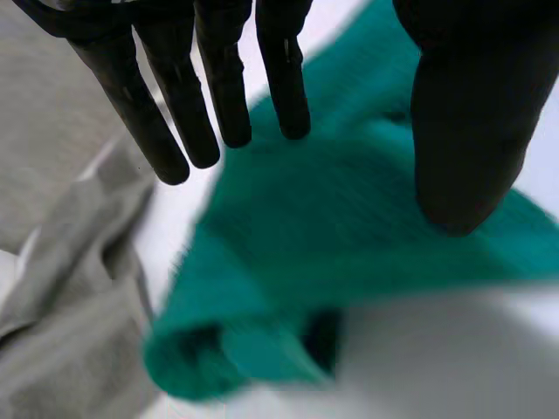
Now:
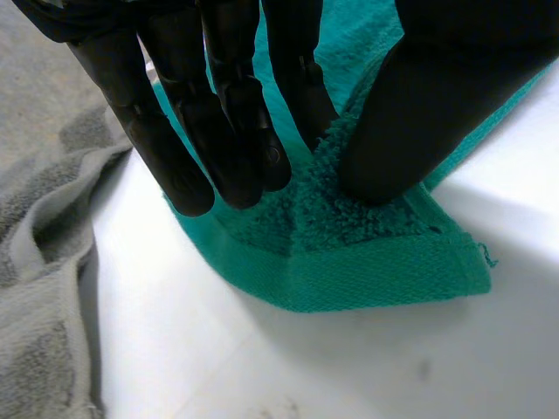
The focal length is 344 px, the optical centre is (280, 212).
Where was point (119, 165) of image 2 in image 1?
[147, 197]
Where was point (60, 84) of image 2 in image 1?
[79, 117]
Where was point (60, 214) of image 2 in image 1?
[112, 240]
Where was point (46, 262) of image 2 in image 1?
[110, 279]
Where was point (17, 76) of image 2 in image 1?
[45, 115]
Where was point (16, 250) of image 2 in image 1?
[89, 269]
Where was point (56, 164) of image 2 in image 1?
[104, 203]
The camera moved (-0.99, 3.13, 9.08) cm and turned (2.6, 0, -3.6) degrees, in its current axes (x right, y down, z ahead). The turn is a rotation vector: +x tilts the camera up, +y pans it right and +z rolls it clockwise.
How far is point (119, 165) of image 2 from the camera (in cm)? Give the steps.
Match in image 1: (147, 197)
Lens distortion: small
Without the rotation = (147, 197) rotated by (-2.6, 0, 3.6) degrees = (148, 204)
Parallax in y = 204 - 165 = 39 px
Pixels from centre = 204 - 212 = -8 px
Depth = (focal length × move down - pixels from centre × move ahead) / parallax = (344 × 3.13 - (-8) × 9.08) / 39 = (1076.72 - (-72.64)) / 39 = 1149.36 / 39 = 29.5 cm
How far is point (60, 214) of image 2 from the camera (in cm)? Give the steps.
Match in image 1: (112, 240)
Lens distortion: small
Without the rotation = (112, 240) rotated by (-2.6, 0, 3.6) degrees = (109, 245)
Parallax in x = 109 - 60 = 49 px
Pixels from centre = 109 - 280 = -171 px
Depth = (focal length × move right - pixels from centre × move ahead) / parallax = (344 × (-0.99) - (-171) × 9.08) / 49 = (-340.56 - (-1552.68)) / 49 = 1212.12 / 49 = 24.7 cm
